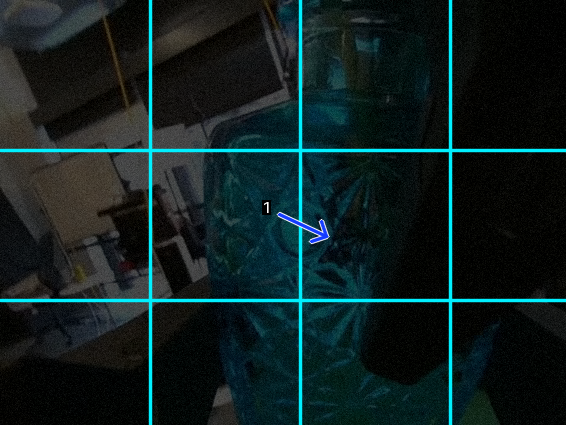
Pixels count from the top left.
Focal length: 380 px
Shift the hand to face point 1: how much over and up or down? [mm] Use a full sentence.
Lining up the fingers on point 1 means moving them 8 millimetres to the left and 26 millimetres up.
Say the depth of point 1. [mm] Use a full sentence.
From the viewpoint of this photo, point 1 is 76 millimetres away.
